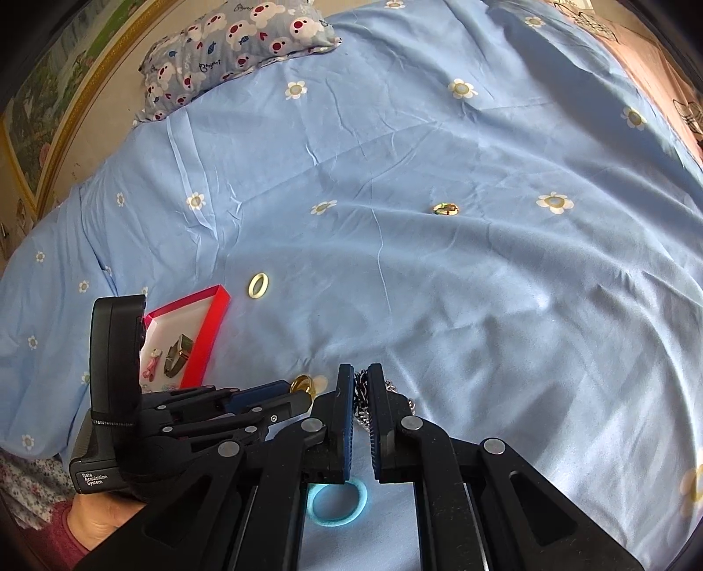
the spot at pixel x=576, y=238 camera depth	7.2 in
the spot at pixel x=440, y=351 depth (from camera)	7.2 in
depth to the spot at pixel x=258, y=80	16.0 in
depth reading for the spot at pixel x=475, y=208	10.7 in
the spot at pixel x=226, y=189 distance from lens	19.7 in
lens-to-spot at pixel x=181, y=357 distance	11.5 in
